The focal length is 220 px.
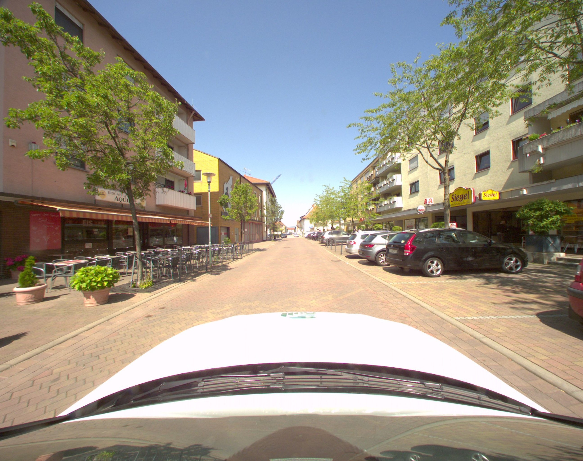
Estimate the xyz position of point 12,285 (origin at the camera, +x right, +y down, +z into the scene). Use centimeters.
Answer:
(-862, 170, 665)

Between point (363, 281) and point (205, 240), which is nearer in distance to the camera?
point (363, 281)

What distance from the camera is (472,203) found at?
13.3m

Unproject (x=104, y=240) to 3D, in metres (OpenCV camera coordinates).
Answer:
(-9.80, 0.59, 11.16)

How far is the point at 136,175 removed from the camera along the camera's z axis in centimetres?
675

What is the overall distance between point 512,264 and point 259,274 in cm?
839

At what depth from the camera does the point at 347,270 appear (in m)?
8.91

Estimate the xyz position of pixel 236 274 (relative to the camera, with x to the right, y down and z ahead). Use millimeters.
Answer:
(-2274, 1725, 8385)

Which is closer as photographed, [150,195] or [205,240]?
[150,195]

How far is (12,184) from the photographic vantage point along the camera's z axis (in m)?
7.89

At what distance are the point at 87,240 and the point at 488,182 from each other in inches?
932

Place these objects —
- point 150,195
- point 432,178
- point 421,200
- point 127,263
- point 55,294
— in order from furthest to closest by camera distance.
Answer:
1. point 421,200
2. point 432,178
3. point 127,263
4. point 150,195
5. point 55,294

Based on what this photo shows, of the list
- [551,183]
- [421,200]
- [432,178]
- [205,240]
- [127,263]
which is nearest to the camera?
[127,263]

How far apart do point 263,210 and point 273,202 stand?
314 centimetres

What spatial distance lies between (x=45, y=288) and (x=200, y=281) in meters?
3.49

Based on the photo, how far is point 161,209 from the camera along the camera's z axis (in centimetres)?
1544

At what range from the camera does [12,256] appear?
7829 mm

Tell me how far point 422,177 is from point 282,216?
2603 cm

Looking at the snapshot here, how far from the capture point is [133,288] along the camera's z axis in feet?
20.1

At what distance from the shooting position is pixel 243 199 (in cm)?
1814

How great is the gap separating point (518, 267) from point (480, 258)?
110cm

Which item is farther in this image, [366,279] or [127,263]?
[127,263]

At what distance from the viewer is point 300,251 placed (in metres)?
17.5
